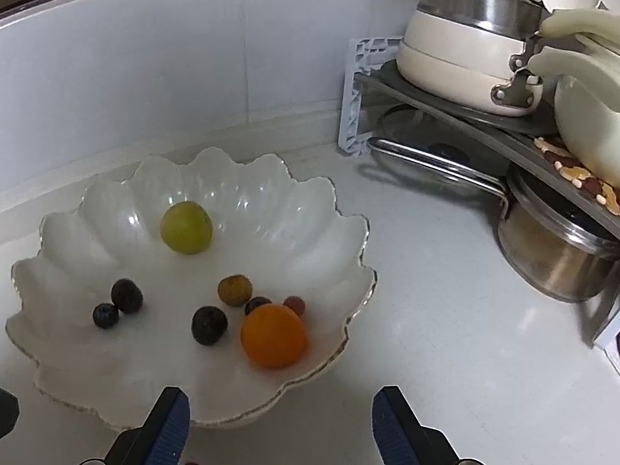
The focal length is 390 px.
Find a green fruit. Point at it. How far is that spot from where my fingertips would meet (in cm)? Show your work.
Where the fingertips would meet: pixel (284, 395), depth ≈ 12.9 cm
Green fruit: pixel (186, 225), depth ≈ 32.3 cm
Forward = object depth - fingertip depth = 32.3 - 12.9 = 19.4 cm
Right of the fingertips ≈ -8.3 cm
Down from the fingertips ≈ -9.2 cm
Distance = √(forward² + right² + down²) = √(19.4² + (-8.3)² + (-9.2)²) = 23.0 cm
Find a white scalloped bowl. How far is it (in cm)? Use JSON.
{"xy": [280, 230], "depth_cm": 35.1}
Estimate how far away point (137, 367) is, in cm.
27.3
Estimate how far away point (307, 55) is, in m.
0.42
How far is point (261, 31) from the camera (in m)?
0.38
